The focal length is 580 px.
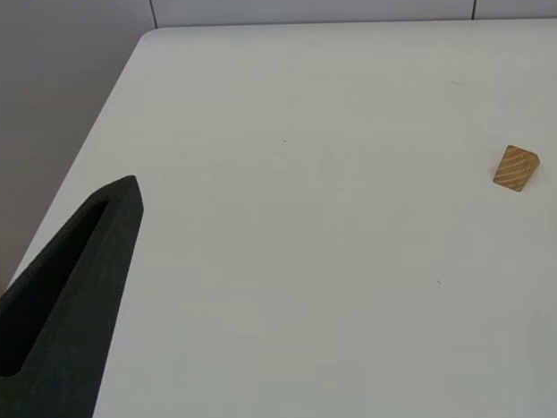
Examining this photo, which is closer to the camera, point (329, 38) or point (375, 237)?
point (375, 237)

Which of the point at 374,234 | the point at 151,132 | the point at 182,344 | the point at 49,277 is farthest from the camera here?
the point at 151,132

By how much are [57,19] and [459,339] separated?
0.637 metres

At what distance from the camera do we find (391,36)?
0.680 m

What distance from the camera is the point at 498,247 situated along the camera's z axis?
42.1cm

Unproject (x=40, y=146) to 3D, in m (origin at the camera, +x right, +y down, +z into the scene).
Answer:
(-0.355, -0.094, 0.897)

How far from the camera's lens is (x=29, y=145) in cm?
89.8

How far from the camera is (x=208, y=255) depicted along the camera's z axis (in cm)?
43.7

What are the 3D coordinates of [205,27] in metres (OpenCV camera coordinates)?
(-0.090, -0.227, 0.736)

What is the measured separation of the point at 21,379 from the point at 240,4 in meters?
0.697

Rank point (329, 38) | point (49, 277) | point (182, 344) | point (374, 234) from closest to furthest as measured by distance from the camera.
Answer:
point (49, 277) → point (182, 344) → point (374, 234) → point (329, 38)

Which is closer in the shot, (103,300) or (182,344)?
(103,300)

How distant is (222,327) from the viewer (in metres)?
0.388

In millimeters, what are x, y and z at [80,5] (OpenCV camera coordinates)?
(-243, -251, 735)

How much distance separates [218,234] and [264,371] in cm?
13.0

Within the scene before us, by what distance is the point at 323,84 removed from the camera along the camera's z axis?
60.9cm

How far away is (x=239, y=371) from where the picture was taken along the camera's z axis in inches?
14.25

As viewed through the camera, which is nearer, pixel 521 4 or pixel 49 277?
pixel 49 277

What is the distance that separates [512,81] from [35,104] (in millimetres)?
641

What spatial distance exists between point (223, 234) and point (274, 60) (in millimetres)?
277

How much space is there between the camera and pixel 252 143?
54.0 centimetres

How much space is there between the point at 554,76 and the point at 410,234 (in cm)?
29.5

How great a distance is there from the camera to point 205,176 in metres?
0.508
